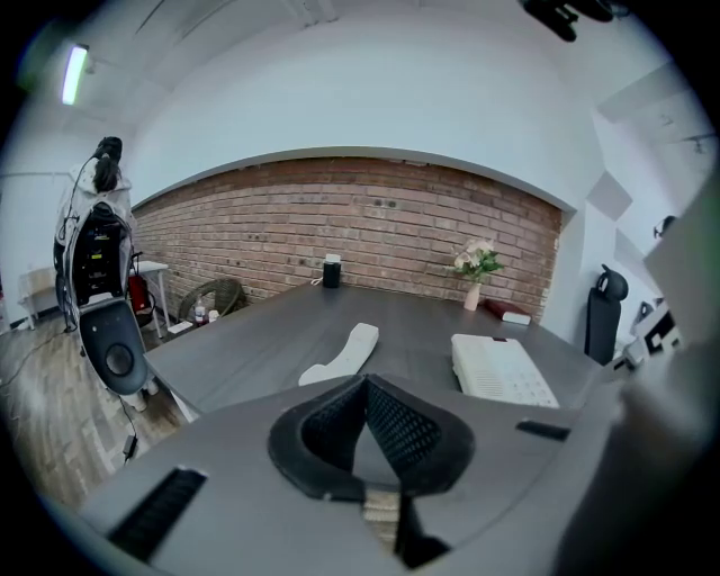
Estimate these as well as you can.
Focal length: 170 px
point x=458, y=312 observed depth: 26.3 in
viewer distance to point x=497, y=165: 21.5 in
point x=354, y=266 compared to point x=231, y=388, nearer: Point x=231, y=388
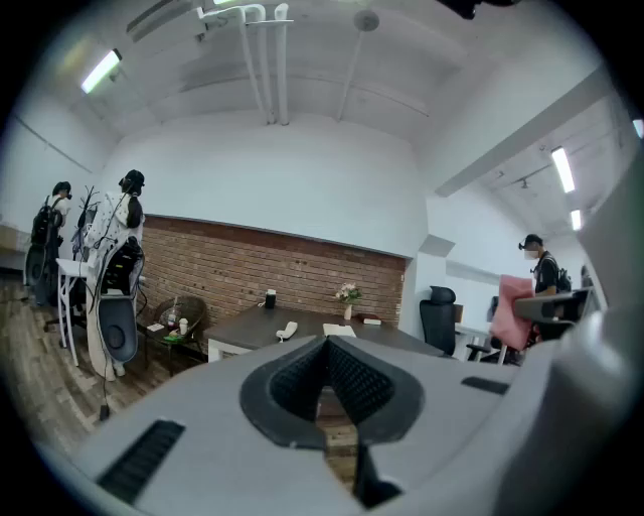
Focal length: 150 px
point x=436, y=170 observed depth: 49.8 in
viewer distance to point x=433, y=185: 52.1 in
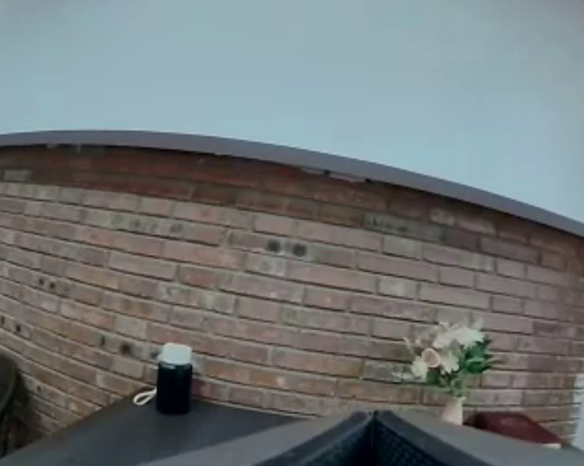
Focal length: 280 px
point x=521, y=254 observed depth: 27.1 in
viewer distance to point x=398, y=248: 29.1 in
